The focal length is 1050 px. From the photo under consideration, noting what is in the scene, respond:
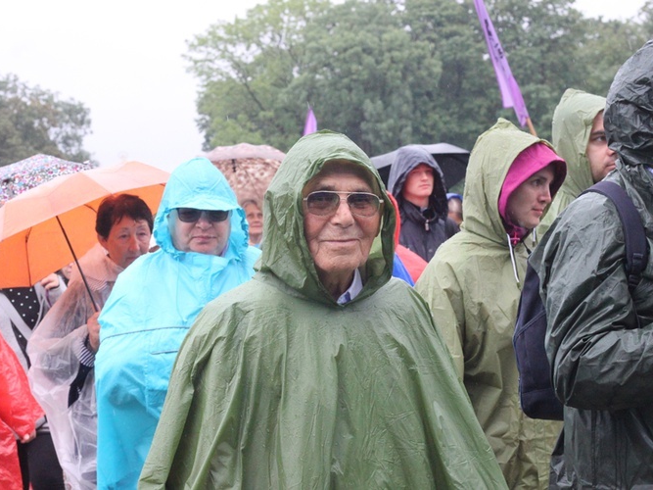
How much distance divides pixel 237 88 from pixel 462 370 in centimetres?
5270

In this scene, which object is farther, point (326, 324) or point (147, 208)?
point (147, 208)

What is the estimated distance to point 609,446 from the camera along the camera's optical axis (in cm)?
280

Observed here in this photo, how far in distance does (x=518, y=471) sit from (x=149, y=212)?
2.78 m

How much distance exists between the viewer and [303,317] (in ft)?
9.77

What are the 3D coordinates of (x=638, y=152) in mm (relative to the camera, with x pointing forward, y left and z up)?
(2951, -878, 260)

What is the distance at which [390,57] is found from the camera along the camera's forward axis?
46114mm

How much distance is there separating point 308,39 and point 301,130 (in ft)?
17.0

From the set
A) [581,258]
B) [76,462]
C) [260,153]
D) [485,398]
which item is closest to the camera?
[581,258]

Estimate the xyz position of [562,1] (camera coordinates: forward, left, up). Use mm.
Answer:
(51546, -11587, 11948)

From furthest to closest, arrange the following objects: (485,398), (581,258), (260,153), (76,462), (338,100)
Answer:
1. (338,100)
2. (260,153)
3. (76,462)
4. (485,398)
5. (581,258)

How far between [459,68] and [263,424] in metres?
48.4

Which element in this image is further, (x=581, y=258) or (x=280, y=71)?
(x=280, y=71)

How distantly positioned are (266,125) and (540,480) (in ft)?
158

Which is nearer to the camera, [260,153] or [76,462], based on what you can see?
[76,462]

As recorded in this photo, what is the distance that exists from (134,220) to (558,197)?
236 centimetres

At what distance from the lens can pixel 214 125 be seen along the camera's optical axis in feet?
169

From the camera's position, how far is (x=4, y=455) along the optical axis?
5.52 m

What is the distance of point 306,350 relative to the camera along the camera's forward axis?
2.92 metres

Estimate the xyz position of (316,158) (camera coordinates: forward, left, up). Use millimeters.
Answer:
(3026, 28, 250)

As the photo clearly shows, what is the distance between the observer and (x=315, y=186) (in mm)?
3074

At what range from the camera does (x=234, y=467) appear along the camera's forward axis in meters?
2.84

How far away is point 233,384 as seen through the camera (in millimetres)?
2870
